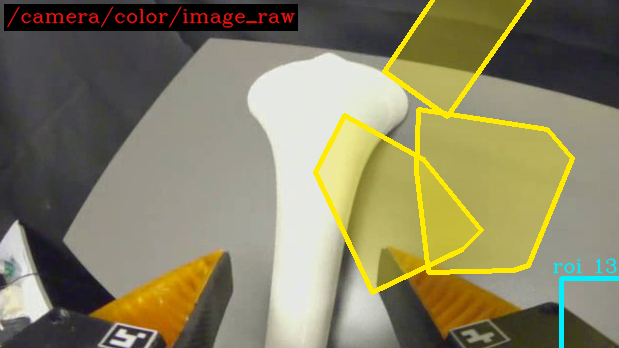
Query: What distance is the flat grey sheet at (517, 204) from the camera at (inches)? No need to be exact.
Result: 6 inches.
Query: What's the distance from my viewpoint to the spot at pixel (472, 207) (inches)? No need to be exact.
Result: 6 inches from the camera.
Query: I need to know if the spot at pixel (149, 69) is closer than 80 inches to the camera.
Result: Yes.
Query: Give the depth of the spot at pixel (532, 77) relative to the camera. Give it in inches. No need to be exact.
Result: Approximately 18 inches.
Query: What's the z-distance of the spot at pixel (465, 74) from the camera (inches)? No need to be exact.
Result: Looks like 8 inches.
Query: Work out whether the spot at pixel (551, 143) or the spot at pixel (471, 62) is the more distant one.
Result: That would be the spot at pixel (471, 62).
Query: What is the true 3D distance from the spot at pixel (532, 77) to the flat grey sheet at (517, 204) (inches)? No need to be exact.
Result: About 18 inches, straight-line.
